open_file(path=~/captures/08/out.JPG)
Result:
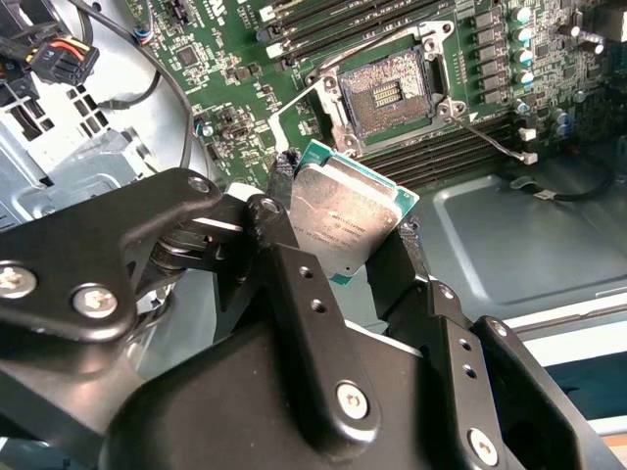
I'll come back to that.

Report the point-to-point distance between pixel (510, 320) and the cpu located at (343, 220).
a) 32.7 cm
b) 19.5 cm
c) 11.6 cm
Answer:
c
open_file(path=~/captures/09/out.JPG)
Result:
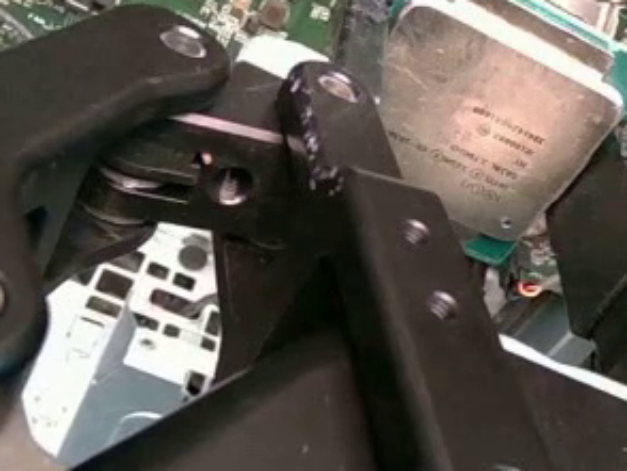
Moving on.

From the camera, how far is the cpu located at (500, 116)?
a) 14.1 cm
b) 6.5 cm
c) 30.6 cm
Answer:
a
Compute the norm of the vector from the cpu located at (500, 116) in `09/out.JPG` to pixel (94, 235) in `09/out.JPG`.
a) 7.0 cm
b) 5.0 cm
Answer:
a
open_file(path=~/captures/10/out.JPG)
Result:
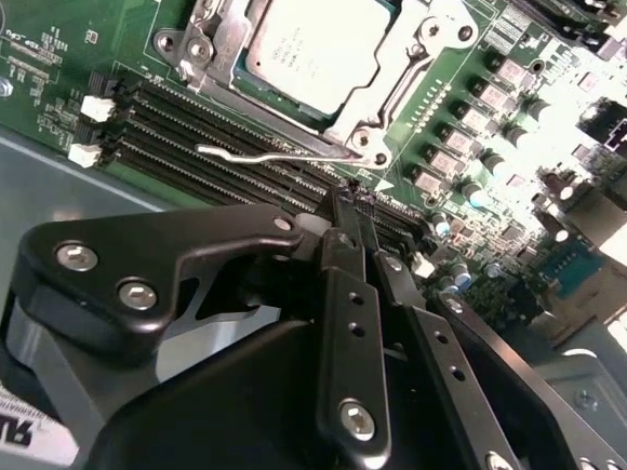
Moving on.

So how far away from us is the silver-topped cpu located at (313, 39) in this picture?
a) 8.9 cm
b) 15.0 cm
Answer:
b
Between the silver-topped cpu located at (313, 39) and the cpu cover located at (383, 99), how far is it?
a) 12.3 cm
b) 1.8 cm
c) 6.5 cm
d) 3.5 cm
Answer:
d
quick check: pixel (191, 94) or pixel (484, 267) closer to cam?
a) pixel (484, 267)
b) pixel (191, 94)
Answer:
b
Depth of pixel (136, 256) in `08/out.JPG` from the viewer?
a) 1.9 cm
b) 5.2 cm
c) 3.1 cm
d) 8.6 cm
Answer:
d
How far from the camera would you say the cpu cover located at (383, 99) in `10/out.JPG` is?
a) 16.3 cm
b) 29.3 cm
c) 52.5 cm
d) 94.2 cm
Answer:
a
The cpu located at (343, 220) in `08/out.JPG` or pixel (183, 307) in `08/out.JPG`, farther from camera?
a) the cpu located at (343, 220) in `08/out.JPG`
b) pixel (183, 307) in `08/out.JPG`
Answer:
b
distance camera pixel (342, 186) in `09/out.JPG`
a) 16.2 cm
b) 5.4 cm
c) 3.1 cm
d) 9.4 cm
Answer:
d
